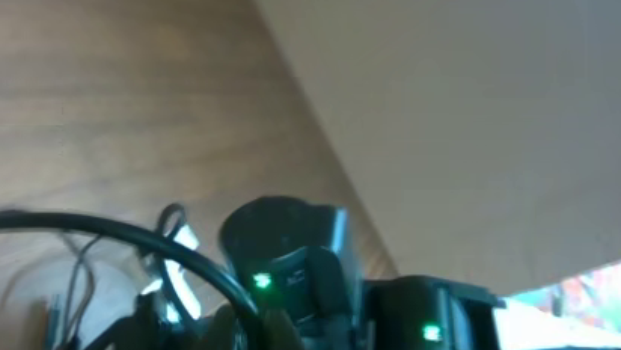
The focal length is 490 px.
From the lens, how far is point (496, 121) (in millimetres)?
861

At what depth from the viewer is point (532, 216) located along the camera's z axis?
87.0 cm

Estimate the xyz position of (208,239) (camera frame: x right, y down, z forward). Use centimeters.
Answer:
(-12.1, 7.6, 57.3)

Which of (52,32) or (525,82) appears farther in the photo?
(525,82)

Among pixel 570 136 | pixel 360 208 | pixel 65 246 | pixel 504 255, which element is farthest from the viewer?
pixel 360 208

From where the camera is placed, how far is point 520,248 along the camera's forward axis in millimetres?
889

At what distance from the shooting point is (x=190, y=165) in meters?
0.60

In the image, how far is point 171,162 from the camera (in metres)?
0.57

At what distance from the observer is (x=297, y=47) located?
38.39 inches

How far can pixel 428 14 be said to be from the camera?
2.845ft

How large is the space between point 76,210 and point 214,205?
0.20m

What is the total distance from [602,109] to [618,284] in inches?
68.65

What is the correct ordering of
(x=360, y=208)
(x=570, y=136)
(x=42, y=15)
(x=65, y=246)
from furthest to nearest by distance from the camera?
(x=360, y=208), (x=570, y=136), (x=42, y=15), (x=65, y=246)

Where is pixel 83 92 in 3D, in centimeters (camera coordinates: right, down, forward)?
(-24.5, -8.9, 50.2)

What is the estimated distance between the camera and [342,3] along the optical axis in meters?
0.92

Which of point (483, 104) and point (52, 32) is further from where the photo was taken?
point (483, 104)

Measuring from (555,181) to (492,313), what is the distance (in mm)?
635

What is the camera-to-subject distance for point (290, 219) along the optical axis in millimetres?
273

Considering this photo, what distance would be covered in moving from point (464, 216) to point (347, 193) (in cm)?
21.3

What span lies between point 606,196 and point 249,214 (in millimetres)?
734

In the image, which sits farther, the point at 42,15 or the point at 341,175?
the point at 341,175

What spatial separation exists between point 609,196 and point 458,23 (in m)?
0.36

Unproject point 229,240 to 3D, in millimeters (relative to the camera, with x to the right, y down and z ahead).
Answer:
(-45, 36, 267)
